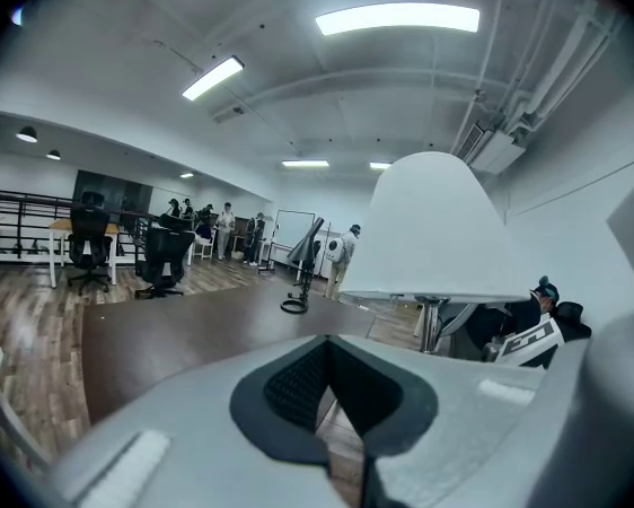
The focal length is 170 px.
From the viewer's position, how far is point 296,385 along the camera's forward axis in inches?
2.94

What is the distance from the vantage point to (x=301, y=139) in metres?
3.323

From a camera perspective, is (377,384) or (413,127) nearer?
(377,384)

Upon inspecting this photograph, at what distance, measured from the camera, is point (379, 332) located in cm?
225.3

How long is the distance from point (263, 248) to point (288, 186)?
1.965 meters

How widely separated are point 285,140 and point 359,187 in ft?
6.915

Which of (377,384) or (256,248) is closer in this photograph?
(377,384)

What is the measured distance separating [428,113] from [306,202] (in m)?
3.510

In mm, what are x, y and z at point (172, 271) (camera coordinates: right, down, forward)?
(-1537, 189, 1510)

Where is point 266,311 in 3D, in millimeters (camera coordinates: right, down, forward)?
(-241, 273, 780)

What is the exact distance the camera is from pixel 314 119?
2640 millimetres

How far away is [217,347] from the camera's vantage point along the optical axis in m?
0.447

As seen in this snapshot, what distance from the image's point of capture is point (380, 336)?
2.120 meters

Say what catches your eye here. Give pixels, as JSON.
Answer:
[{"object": "shade", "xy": [437, 231]}]

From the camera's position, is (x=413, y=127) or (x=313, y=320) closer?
(x=313, y=320)

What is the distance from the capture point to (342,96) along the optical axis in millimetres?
1987

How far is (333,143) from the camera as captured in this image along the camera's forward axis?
325.9cm

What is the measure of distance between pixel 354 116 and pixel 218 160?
3054mm
